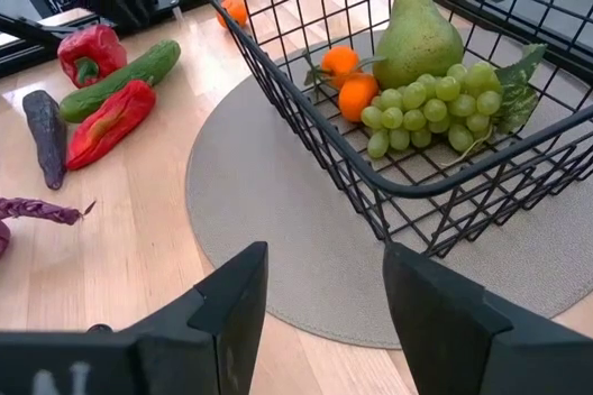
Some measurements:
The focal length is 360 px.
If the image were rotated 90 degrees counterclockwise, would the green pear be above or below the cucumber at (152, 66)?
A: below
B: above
B
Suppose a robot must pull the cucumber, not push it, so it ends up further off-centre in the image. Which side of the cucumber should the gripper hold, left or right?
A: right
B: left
B
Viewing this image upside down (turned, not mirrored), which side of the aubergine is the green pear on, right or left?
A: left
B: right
A
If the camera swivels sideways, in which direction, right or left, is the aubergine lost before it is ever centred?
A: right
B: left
A
